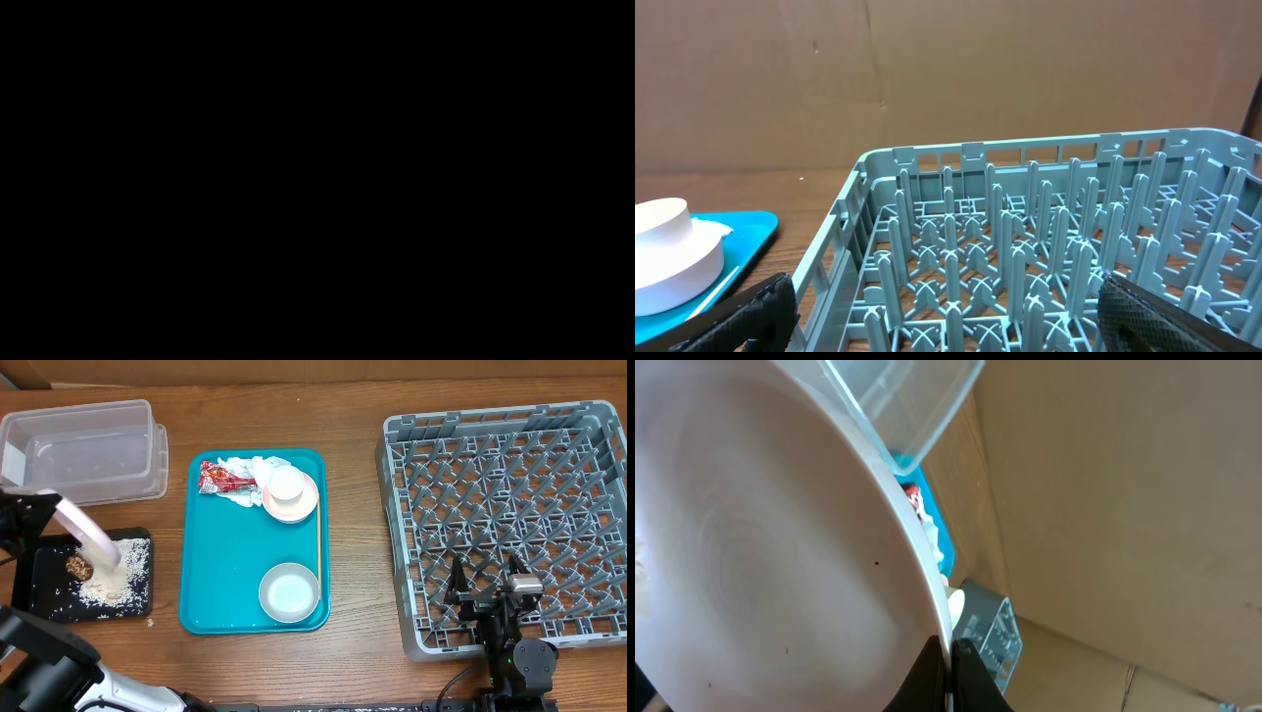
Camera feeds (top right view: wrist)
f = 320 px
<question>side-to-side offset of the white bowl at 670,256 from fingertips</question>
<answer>left: 28.1 centimetres</answer>
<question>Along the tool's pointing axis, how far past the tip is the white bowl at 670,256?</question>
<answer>18.3 centimetres</answer>
